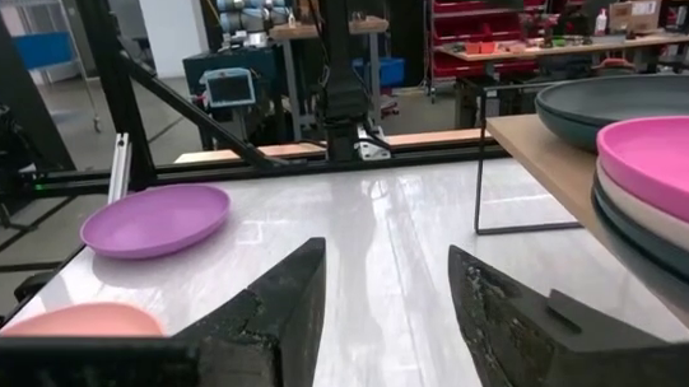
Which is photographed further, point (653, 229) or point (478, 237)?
point (478, 237)

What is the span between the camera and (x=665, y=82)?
377 mm

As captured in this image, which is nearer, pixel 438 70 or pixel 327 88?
pixel 327 88

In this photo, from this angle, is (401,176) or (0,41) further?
(0,41)

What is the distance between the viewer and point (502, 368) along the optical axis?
0.078 m

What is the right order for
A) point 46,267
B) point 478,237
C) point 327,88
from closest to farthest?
point 478,237 → point 327,88 → point 46,267

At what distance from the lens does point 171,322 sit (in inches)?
15.94

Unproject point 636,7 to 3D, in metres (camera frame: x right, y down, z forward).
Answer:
(2.052, -1.313, 2.847)

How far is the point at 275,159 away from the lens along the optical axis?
731 mm

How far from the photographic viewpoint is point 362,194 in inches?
24.55

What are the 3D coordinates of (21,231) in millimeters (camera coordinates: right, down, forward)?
(-1880, 218, 2369)

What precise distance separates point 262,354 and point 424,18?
160.52 inches

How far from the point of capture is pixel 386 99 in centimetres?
364.8

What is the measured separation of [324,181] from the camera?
67.8 centimetres

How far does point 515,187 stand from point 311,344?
22.50 inches

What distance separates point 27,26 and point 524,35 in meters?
4.040

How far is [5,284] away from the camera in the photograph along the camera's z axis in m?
1.903

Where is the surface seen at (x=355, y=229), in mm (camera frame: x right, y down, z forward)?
(15, 46, 535)

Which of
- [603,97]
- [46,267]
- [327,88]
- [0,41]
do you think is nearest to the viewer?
[603,97]

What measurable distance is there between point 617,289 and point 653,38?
10.380ft

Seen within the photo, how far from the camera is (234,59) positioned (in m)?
2.499

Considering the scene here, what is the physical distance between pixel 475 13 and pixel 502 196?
3.403 metres

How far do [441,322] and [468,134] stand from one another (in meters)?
0.509
